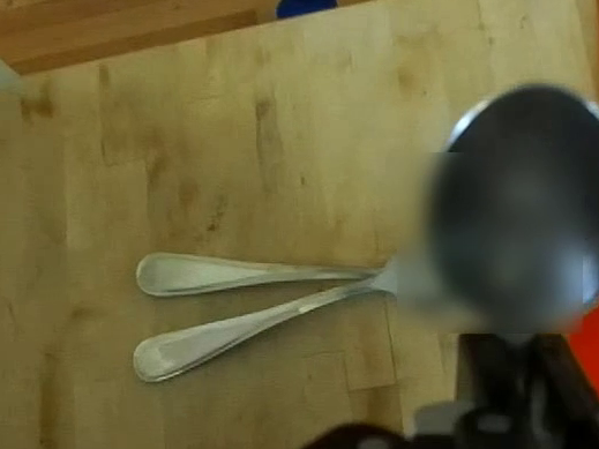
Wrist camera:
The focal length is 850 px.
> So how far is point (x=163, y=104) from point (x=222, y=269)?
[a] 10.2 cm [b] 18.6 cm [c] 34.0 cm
[a] 10.2 cm
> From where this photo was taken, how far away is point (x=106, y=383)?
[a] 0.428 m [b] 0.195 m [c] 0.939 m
[a] 0.428 m
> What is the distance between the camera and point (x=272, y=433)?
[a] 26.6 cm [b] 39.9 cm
[b] 39.9 cm
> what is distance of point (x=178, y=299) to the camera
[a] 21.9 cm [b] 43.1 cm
[b] 43.1 cm
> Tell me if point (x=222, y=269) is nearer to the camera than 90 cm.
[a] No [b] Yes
[b] Yes
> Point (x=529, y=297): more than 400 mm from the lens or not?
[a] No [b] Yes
[a] No
